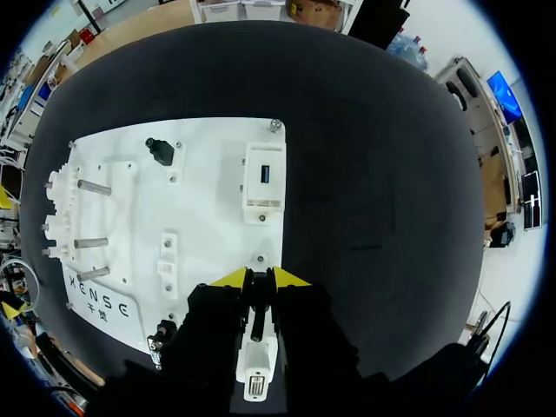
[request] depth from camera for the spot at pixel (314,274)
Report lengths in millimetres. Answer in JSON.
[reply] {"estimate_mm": 143}
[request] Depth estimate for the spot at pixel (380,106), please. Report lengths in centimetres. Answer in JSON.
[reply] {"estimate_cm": 16.4}
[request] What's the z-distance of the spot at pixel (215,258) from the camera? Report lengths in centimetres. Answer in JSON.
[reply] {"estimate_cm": 13.2}
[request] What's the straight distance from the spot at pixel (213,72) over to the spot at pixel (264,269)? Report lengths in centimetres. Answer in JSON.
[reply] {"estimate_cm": 20.5}
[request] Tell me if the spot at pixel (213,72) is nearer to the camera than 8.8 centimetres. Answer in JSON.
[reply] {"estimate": false}
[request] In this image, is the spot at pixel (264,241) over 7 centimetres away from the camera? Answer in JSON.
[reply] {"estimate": true}
